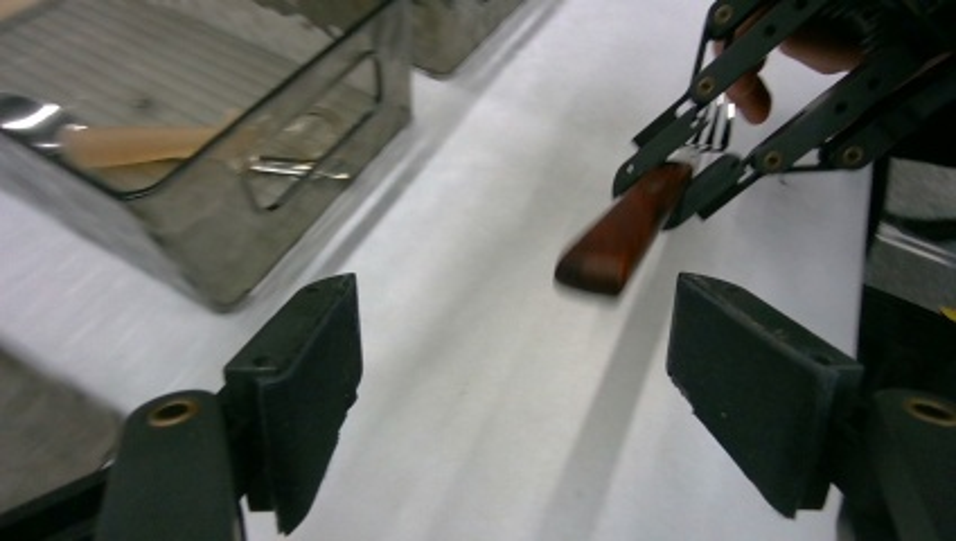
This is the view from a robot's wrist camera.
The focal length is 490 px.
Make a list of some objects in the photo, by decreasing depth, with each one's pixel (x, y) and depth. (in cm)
- metal spoon: [48, 129]; 22.8 cm
- gray mesh basket: [291, 102]; 17.8 cm
- gray mesh basket: [52, 433]; 14.4 cm

